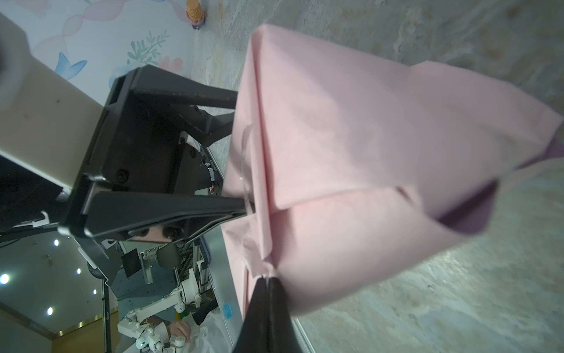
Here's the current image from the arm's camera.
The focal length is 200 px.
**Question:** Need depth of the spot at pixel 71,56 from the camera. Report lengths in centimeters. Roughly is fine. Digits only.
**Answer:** 49

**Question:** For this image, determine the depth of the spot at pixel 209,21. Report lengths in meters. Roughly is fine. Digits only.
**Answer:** 0.42

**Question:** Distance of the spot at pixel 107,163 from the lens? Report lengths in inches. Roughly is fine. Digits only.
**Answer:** 4

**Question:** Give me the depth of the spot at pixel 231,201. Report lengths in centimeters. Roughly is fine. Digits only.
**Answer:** 10

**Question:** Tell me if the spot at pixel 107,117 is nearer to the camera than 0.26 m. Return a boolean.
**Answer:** True

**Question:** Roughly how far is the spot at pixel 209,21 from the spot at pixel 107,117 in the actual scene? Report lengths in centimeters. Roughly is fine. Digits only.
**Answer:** 40

